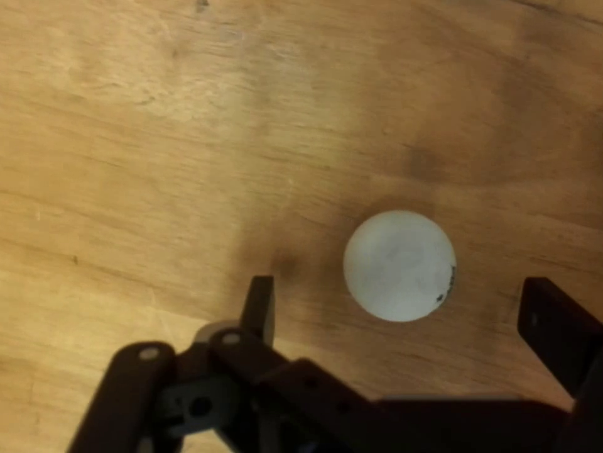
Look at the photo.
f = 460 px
**Tell me the distance from the viewpoint to the spot at pixel (300, 285). Give it in centimeters.**
18.9

**In this picture, how far from the camera is the spot at pixel (210, 348), in centimeters?**
11.2

**What's the distance from my viewpoint to the spot at pixel (210, 82), in centimeters?**
18.0

**Tell me the distance from the viewpoint to the spot at pixel (358, 150). Give it in centimeters.**
18.2

**Tell me the distance between the spot at pixel (210, 82) and the spot at pixel (358, 150). Give it in centimeters.**
6.3

